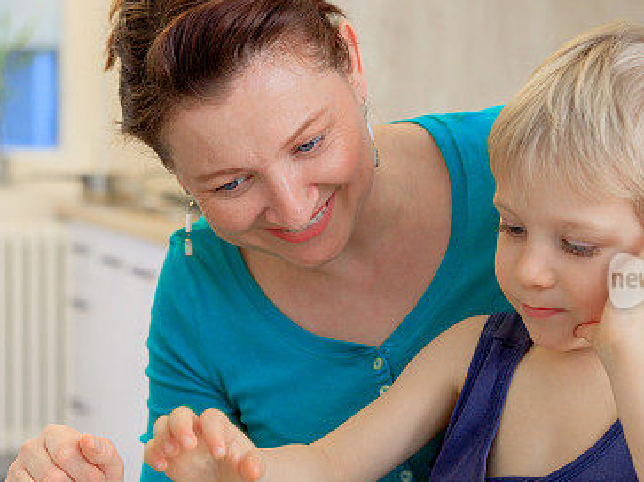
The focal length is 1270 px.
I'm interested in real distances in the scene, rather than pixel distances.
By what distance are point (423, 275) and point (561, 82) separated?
0.43 metres

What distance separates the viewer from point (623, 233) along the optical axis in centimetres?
121

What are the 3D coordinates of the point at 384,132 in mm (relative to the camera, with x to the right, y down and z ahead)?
(85, -149, 1748)

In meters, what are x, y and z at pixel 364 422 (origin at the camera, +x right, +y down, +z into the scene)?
(0.05, 0.20, 1.37)

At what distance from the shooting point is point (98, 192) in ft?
13.6

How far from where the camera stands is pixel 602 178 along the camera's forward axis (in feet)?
3.94

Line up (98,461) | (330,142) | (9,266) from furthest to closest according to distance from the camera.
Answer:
1. (9,266)
2. (330,142)
3. (98,461)

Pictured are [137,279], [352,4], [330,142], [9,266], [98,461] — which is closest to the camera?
[98,461]

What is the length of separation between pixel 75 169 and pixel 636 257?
3.58 metres

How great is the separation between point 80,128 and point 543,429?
3.47 meters

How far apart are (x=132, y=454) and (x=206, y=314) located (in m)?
1.80

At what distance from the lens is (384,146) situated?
171 cm

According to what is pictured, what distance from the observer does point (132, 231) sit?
3249 millimetres

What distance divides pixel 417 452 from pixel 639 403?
1.46 feet

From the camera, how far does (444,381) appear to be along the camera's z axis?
1413mm

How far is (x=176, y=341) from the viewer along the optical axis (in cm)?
166

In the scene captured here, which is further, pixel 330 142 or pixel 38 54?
pixel 38 54

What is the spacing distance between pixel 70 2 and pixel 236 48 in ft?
10.9

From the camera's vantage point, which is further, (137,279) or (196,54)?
(137,279)

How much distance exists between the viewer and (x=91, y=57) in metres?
4.55

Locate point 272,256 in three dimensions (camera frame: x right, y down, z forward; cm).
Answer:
(-6, 2, 164)

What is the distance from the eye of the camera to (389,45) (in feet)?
8.86
